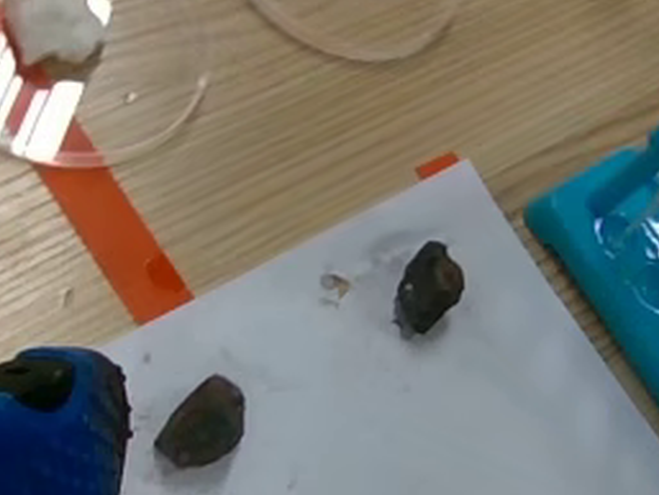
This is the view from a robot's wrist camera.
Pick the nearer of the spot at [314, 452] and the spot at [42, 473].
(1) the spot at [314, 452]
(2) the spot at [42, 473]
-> (2) the spot at [42, 473]
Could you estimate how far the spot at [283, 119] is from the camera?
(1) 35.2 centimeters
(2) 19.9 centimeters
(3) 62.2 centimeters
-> (1) 35.2 centimeters
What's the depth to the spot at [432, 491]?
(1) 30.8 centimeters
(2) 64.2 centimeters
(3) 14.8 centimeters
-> (1) 30.8 centimeters
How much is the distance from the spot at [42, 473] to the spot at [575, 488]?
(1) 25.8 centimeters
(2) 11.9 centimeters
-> (1) 25.8 centimeters
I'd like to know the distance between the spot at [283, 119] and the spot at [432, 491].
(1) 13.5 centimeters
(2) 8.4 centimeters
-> (1) 13.5 centimeters
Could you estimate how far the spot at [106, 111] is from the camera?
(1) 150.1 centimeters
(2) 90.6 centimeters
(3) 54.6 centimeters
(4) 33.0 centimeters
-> (4) 33.0 centimeters
